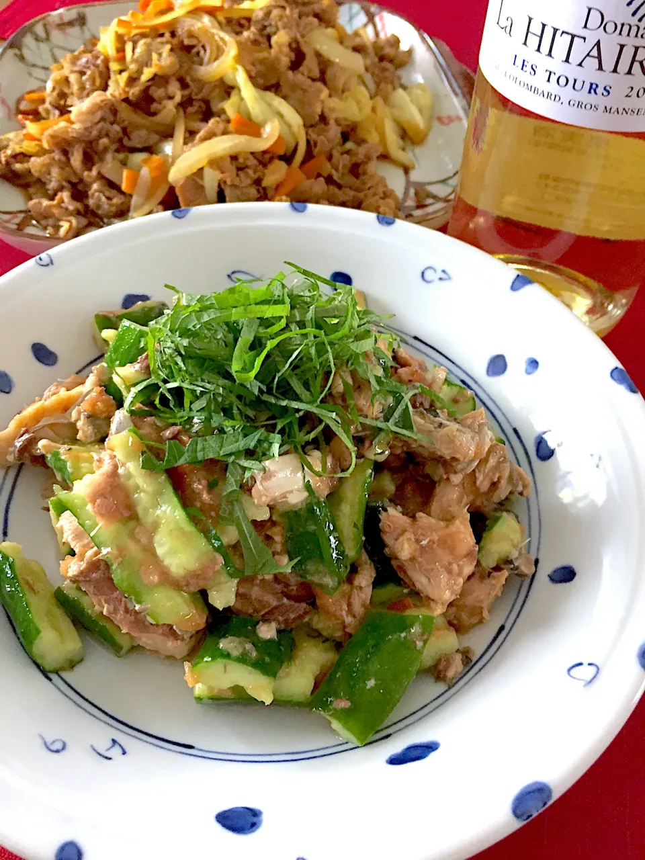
[INFO] the sliced cucumber piece @ 168,521 depth: 30 centimetres
[INFO] the onion slice @ 222,150 depth (from camera): 45 centimetres
[INFO] distance from camera to the point at 259,392: 31 centimetres
[INFO] depth reading for the point at 136,528: 30 centimetres
[INFO] depth to the point at 77,304: 37 centimetres
